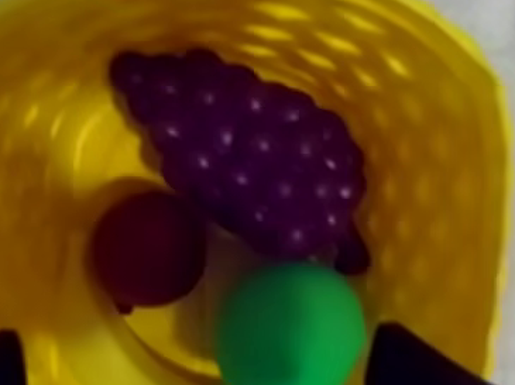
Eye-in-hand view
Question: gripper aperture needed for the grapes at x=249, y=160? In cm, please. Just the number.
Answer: 6.3

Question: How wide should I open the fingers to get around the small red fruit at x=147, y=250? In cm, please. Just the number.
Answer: 5.4

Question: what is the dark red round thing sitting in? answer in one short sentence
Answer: it's sitting in a yellow basket.

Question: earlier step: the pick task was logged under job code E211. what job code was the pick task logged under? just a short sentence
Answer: the pick task was logged under job code E211.

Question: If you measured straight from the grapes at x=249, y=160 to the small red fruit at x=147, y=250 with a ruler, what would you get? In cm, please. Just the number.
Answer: 5.8

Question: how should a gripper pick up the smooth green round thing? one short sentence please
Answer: close the fingers gently around opposite sides at its widest part so it doesn't roll or slip out.

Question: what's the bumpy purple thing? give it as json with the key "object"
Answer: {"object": "bunch of toy grapes"}

